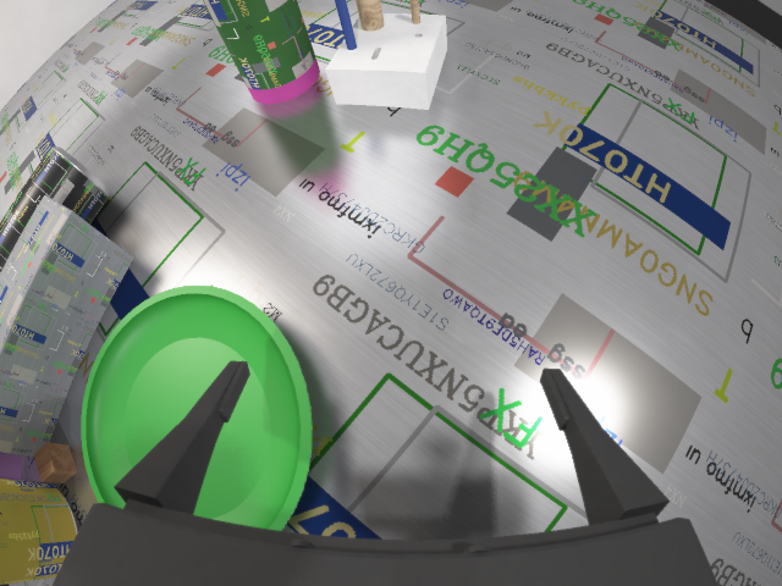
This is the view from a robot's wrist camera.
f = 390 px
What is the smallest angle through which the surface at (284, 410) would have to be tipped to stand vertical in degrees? approx. 68 degrees
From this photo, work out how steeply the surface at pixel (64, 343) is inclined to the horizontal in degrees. approx. 90 degrees
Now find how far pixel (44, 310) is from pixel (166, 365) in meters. approx. 0.088 m
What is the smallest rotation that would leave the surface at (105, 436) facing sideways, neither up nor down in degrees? approx. 64 degrees
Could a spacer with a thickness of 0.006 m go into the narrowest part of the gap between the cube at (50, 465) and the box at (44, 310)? yes
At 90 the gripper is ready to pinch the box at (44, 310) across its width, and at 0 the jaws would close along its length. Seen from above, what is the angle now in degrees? approx. 67 degrees
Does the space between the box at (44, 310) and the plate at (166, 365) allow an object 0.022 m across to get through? yes
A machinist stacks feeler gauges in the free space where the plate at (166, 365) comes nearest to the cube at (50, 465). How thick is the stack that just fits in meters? approx. 0.030 m
